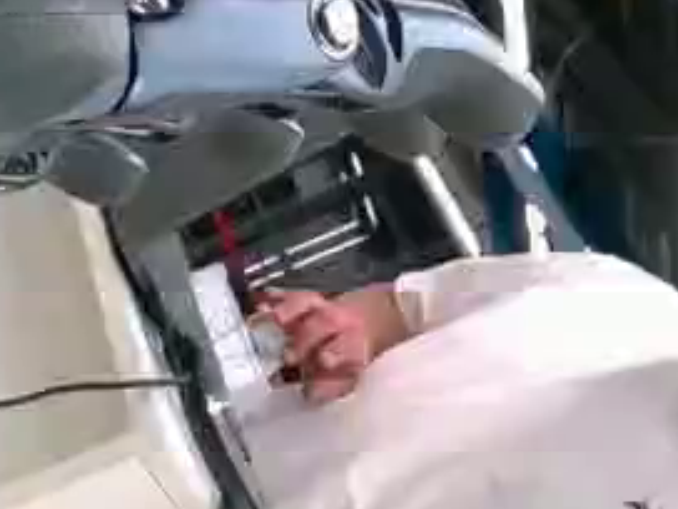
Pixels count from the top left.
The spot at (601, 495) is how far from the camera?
31 in
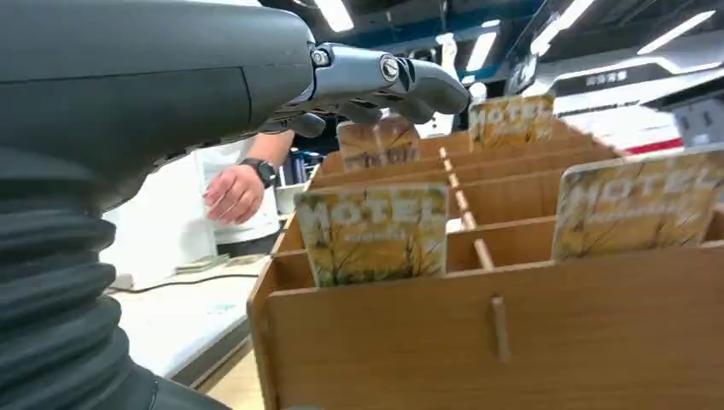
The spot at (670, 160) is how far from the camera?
4 in
